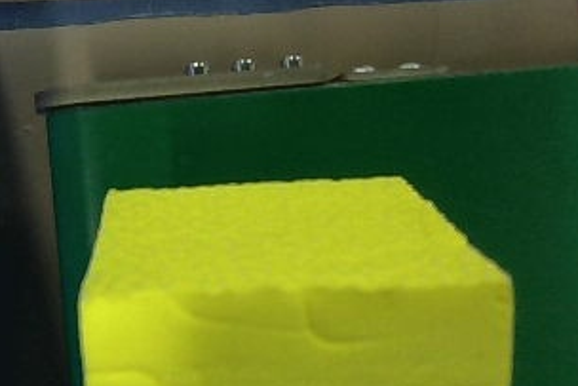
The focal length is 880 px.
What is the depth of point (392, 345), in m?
0.130
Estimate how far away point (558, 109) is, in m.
0.262
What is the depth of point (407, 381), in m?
0.131
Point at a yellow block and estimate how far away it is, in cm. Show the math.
Position in the image: (297, 341)
Opposite edges: (86, 378), (508, 378)
Apparent size = 508 - 86 = 422 px
Actual size ~ 6.3 cm
Distance from the camera = focal length * actual size / apparent size = 880 * 6.3 / 422 = 13.1 cm
